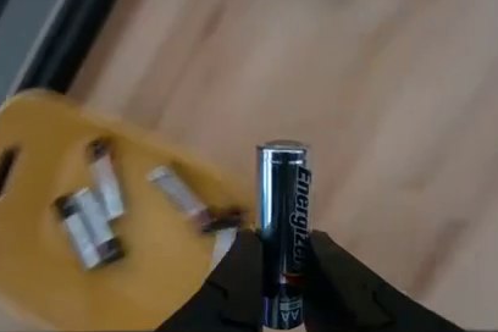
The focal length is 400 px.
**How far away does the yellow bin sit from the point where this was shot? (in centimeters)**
24.2

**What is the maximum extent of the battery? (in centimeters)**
4.6

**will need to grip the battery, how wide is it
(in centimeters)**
1.2

